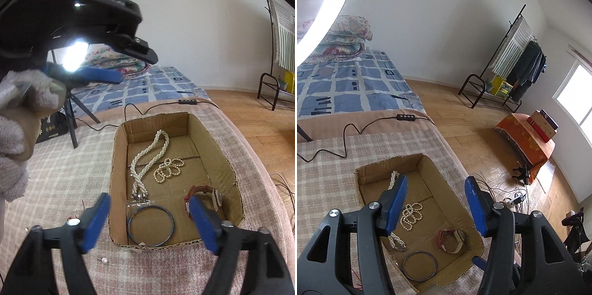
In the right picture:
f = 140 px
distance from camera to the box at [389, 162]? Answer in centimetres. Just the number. 27.2
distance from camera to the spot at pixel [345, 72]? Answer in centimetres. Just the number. 53.0
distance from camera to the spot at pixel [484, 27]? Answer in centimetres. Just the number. 129.2
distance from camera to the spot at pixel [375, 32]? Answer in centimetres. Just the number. 85.5
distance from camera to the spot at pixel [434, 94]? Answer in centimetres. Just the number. 151.7
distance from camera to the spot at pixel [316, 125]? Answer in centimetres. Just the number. 27.2
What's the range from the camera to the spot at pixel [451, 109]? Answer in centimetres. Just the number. 143.5
